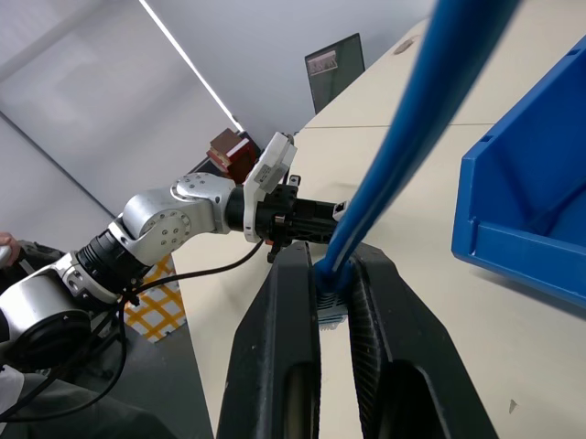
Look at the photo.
| nearer to lens (the spot at pixel [200, 290] / the spot at pixel [41, 324]) | The spot at pixel [41, 324] |
| nearer to lens (the spot at pixel [419, 63] / the spot at pixel [42, 285]) | The spot at pixel [419, 63] |
| nearer to lens (the spot at pixel [568, 88] / the spot at pixel [93, 326]) | The spot at pixel [568, 88] |
| the spot at pixel [402, 288] camera range | 71 millimetres |
